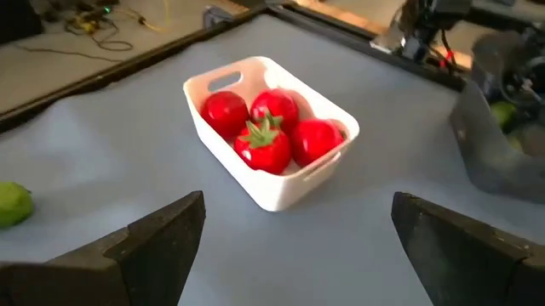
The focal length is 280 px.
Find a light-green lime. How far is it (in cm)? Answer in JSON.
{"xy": [15, 200], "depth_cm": 27.8}
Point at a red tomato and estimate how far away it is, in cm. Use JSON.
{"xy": [224, 110], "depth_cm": 35.0}
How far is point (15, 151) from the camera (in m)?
0.347
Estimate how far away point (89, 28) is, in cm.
228.1
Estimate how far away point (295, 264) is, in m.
0.285
